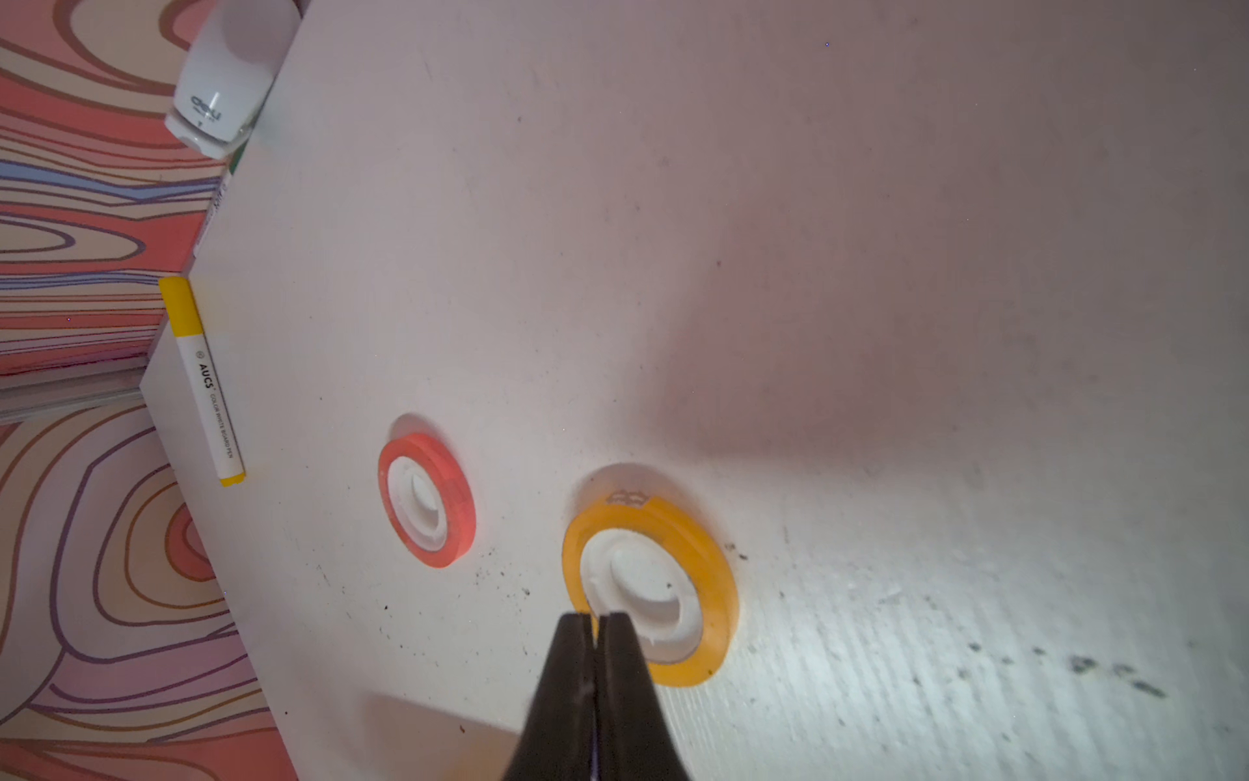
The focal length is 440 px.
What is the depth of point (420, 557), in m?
0.194
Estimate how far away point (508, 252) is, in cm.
13.6
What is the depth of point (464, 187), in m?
0.140
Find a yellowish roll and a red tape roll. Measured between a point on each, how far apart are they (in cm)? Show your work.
Yellowish roll: pixel (639, 513), depth ≈ 12.3 cm
Red tape roll: pixel (444, 508), depth ≈ 17.8 cm
Difference in the image plane ≈ 7.6 cm
Depth difference = 17.8 − 12.3 = 5.5 cm
Distance = √(difference in the image plane² + depth difference²) = √(7.6² + 5.5²) = 9.4 cm
